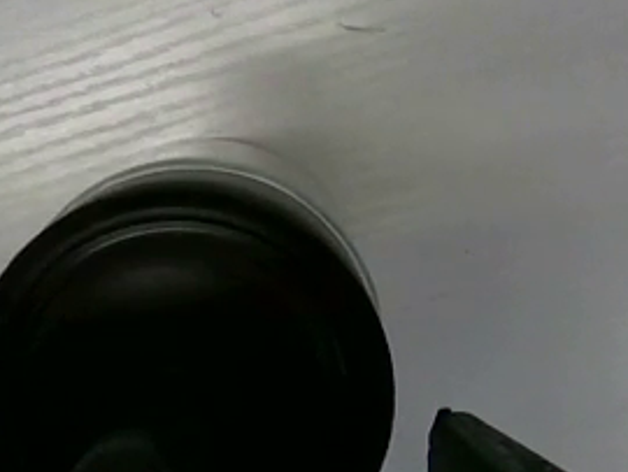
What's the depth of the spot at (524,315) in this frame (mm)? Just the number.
239
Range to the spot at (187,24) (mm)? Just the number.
224
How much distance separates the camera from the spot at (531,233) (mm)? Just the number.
235
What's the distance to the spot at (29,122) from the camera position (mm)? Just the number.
225
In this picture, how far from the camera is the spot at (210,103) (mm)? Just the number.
227
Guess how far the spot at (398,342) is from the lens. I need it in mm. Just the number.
238
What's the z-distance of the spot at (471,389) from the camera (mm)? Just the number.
241
